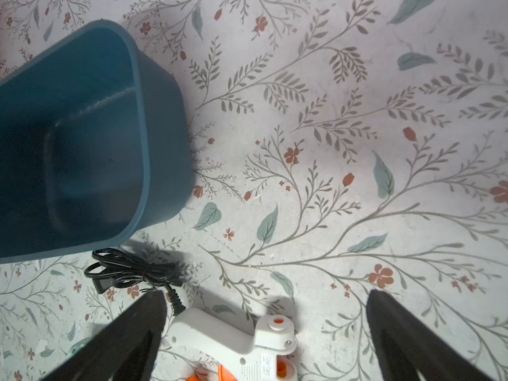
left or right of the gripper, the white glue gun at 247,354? left
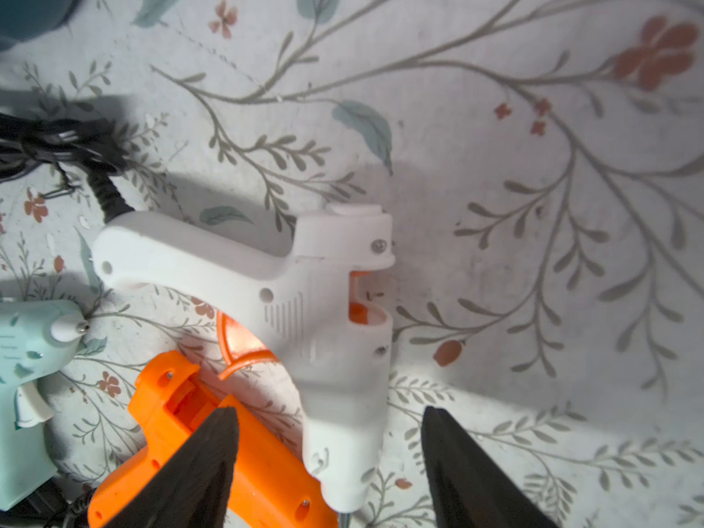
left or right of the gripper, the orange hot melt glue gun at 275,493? left
